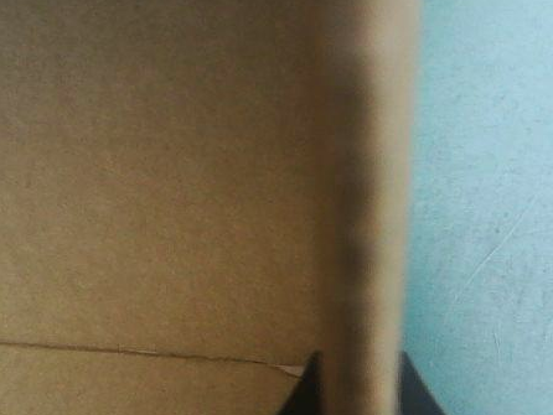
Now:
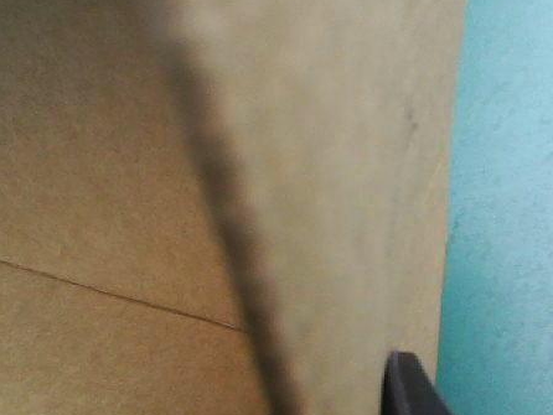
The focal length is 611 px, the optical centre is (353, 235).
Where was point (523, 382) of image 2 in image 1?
[414, 286]
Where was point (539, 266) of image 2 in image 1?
[438, 191]
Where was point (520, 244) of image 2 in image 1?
[423, 172]
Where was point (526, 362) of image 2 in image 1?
[417, 270]
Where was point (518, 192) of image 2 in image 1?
[427, 127]
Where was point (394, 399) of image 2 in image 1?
on the gripper
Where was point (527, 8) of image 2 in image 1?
out of view
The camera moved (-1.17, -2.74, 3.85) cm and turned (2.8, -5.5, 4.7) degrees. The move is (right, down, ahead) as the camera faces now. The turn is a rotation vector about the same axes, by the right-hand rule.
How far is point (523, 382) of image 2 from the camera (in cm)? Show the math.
Same point in image 1: (414, 286)
Lens distortion: small
Without the rotation = (414, 286) rotated by (-2.8, 5.5, -4.7) degrees = (480, 309)
Disparity in y = 309 − 382 = -73 px
Pixels from centre = 309 − 235 = 74 px
Depth = (focal length × move down − pixels from centre × move ahead) ÷ disparity = (611 × (-2.74) − 74 × 3.85) ÷ (-73) = (-1674.14 − 284.9) ÷ (-73) = -1959.04 ÷ (-73) = 26.8 cm
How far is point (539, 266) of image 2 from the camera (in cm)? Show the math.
Same point in image 1: (438, 191)
Lens distortion: small
Without the rotation = (438, 191) rotated by (-2.8, 5.5, -4.7) degrees = (496, 211)
Disparity in y = 211 − 266 = -55 px
Pixels from centre = 211 − 235 = -24 px
Depth = (focal length × move down − pixels from centre × move ahead) ÷ disparity = (611 × (-2.74) − (-24) × 3.85) ÷ (-55) = (-1674.14 − (-92.4)) ÷ (-55) = -1581.74 ÷ (-55) = 28.8 cm
